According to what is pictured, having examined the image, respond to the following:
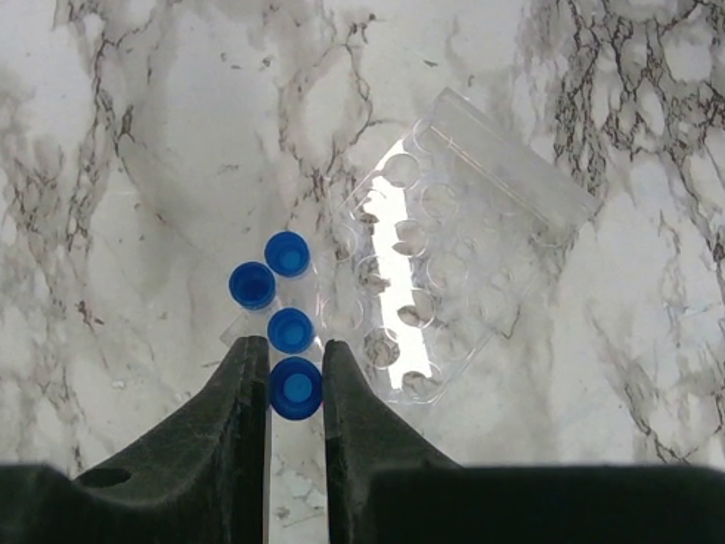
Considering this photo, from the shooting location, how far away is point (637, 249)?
11.01 inches

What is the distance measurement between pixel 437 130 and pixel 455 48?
0.04 metres

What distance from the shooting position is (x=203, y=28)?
29.4 centimetres

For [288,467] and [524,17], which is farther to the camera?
[524,17]

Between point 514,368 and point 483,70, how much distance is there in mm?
134

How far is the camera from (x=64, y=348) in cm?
26.2

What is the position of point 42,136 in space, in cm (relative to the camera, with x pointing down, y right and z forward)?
(-6.1, -14.5, 28.1)

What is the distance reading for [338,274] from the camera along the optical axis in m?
0.27

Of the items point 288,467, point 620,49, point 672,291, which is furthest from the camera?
point 620,49

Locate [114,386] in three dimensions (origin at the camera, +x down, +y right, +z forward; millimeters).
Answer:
(47, -103, 259)

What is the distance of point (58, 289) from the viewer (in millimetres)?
267

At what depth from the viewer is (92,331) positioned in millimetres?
264

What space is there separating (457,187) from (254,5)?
0.420 feet

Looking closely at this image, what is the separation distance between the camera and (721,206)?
28.5 centimetres

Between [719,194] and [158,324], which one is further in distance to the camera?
[719,194]

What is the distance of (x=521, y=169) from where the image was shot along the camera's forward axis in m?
0.28
